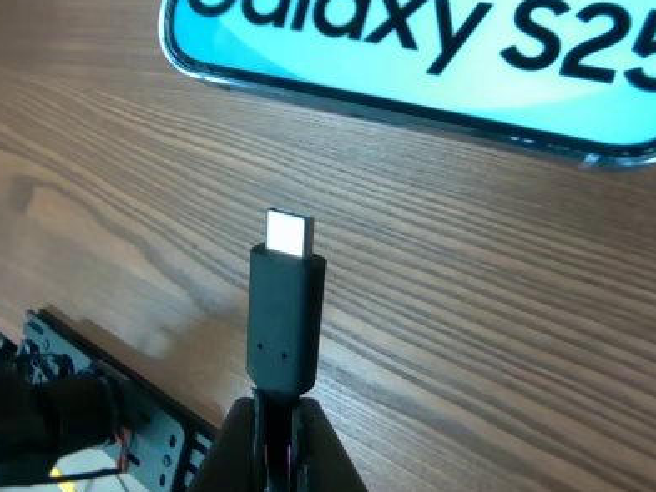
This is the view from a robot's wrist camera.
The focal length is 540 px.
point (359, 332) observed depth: 37.2cm.
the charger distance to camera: 9.1cm.
